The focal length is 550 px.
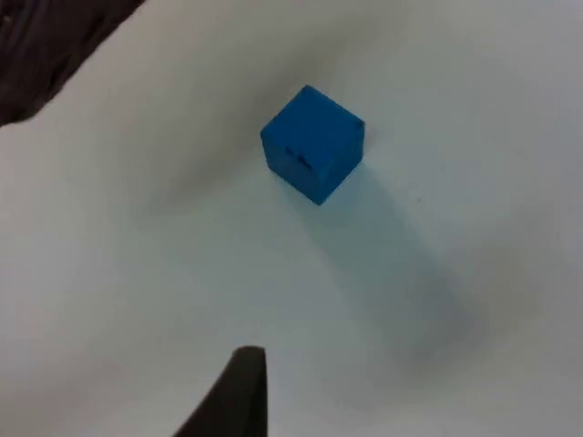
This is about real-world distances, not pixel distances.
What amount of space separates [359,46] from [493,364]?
0.843 feet

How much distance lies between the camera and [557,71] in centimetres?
42.2

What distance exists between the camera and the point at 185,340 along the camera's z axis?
1.169ft

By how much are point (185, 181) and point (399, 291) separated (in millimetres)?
170

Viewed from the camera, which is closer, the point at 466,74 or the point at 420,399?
the point at 420,399

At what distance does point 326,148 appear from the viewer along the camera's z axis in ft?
1.14

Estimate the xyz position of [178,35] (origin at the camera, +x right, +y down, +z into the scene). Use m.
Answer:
(-0.090, -0.161, 0.452)

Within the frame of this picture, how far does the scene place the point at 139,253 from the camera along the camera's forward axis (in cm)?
38.1

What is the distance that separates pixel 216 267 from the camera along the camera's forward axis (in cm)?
37.5

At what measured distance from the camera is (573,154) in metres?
0.40

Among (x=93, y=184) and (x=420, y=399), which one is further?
(x=93, y=184)

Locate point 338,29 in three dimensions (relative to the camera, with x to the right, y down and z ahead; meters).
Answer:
(0.038, -0.164, 0.447)

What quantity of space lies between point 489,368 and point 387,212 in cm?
11.9

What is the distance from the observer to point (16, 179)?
408mm

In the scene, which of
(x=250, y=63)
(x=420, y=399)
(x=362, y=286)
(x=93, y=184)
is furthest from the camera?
(x=250, y=63)

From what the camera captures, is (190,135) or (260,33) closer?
(190,135)

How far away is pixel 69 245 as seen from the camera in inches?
15.18

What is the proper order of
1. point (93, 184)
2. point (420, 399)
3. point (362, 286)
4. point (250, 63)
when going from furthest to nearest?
point (250, 63)
point (93, 184)
point (362, 286)
point (420, 399)

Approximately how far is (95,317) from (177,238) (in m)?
0.07

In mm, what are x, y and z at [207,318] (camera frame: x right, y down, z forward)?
(-54, 55, 362)

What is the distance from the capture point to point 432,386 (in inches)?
13.39

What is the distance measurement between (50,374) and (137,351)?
5.5cm

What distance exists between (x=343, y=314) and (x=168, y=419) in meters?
0.13
